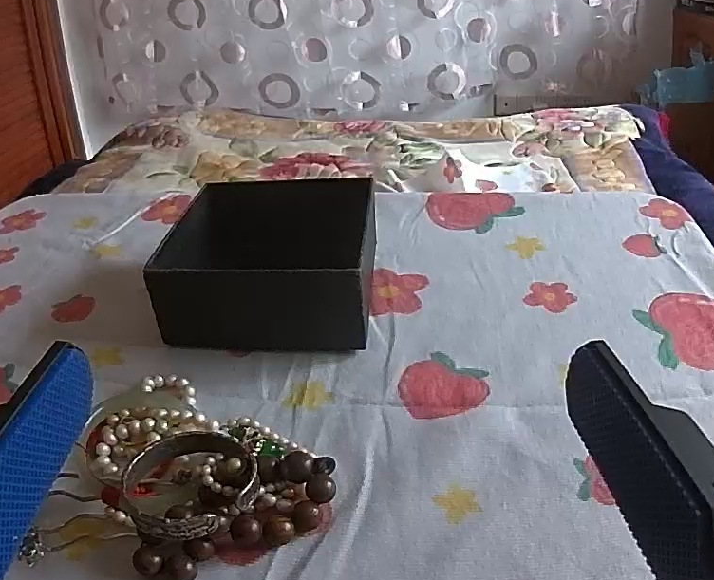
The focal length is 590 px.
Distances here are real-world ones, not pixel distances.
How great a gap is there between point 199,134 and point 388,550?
4.408 ft

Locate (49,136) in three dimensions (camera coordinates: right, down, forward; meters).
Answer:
(-0.789, -0.370, 1.313)

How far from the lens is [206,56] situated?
2101 millimetres

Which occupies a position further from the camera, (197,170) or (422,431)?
(197,170)

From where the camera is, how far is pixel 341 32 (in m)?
2.025

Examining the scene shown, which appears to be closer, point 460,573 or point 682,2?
point 460,573

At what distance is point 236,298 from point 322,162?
3.377ft

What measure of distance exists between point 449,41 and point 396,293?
1.892m

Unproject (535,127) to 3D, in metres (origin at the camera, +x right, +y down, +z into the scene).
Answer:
(0.444, -0.388, 1.359)

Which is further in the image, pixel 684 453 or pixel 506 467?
pixel 506 467

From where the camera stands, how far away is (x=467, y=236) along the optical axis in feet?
1.467

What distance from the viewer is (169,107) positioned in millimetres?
2224

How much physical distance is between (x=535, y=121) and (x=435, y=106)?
0.832m

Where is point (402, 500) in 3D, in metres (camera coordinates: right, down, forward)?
(0.021, 0.096, 0.253)

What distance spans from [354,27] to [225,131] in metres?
0.862

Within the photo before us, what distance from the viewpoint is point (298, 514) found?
0.242 m

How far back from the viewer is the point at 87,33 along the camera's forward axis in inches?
81.01

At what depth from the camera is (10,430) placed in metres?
0.080

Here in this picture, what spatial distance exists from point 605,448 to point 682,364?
255 mm

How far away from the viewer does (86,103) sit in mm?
2226

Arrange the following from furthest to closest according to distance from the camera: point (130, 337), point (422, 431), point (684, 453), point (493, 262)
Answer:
point (493, 262)
point (130, 337)
point (422, 431)
point (684, 453)

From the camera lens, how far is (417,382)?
318 millimetres

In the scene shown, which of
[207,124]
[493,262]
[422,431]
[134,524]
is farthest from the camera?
[207,124]
